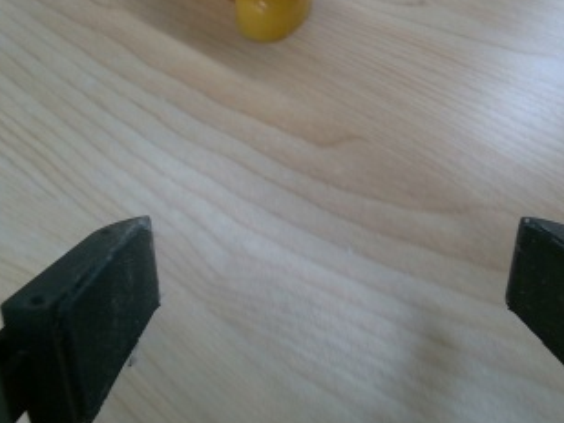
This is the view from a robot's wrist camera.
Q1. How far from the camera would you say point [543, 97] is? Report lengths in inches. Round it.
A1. 6 inches

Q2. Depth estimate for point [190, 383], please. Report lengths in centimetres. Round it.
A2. 11 centimetres

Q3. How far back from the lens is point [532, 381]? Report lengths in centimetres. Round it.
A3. 11 centimetres

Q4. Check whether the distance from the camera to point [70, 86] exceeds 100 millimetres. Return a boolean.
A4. true

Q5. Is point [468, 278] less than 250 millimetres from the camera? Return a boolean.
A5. true

